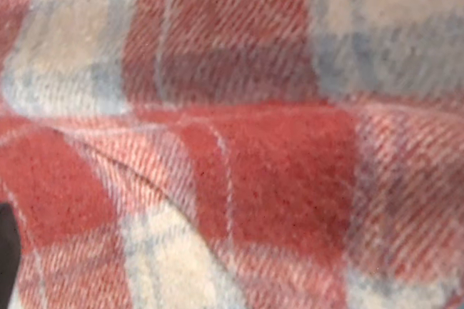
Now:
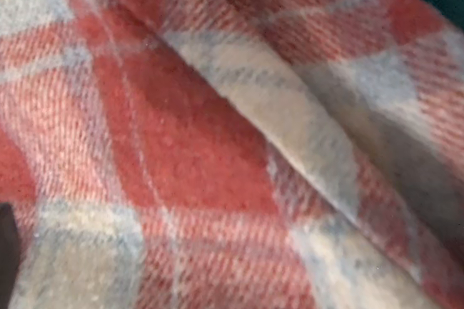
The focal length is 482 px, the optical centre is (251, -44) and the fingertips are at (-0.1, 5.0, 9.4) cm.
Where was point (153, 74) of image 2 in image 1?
out of view
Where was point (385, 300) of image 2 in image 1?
out of view
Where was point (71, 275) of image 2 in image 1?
[64, 28]
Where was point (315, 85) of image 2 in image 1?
out of view
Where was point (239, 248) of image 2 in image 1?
out of view
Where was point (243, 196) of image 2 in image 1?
out of view
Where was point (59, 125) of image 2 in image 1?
out of view
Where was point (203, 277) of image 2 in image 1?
out of view
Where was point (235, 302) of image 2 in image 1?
[226, 7]
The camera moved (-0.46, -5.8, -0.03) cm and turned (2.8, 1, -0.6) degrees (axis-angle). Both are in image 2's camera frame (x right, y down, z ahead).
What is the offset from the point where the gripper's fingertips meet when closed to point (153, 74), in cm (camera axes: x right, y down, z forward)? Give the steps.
Match in image 1: out of view, so can't triangulate
Depth ≈ 11.3 cm
Right of the camera ≈ -2.3 cm
Down from the camera ≈ 2.6 cm
Offset = (right, down, depth) - fingertips = (-2.3, 2.6, 11.3) - (-0.1, 5.0, 9.4) = (-2.2, -2.4, 1.9) cm
Is that point where the fingertips would close? no
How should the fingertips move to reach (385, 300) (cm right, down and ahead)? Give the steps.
Match in image 1: out of view, so can't triangulate
Depth ≈ 9.0 cm
Right of the camera ≈ 2.5 cm
Down from the camera ≈ 6.0 cm
Offset = (right, down, depth) - fingertips = (2.5, 6.0, 9.0) - (-0.1, 5.0, 9.4) = (2.6, 1.0, -0.4) cm
Is that point where the fingertips would close? maybe
